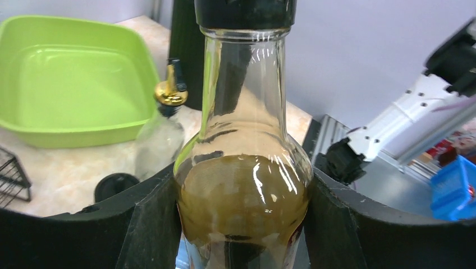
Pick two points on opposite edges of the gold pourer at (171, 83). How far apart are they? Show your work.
Actual size ≈ 5.0 cm
Endpoints: (171, 58), (171, 106)
Size in the image = 106 − 58 = 48 px
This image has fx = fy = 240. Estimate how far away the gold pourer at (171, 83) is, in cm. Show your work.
Depth = focal length × actual size ÷ size in the image = 240 × 5.0 ÷ 48 = 25.0 cm
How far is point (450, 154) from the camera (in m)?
0.849
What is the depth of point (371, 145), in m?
0.491
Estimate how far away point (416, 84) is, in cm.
45.1
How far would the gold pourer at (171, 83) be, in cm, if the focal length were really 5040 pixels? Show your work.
Depth = focal length × actual size ÷ size in the image = 5040 × 5.0 ÷ 48 = 525.0 cm
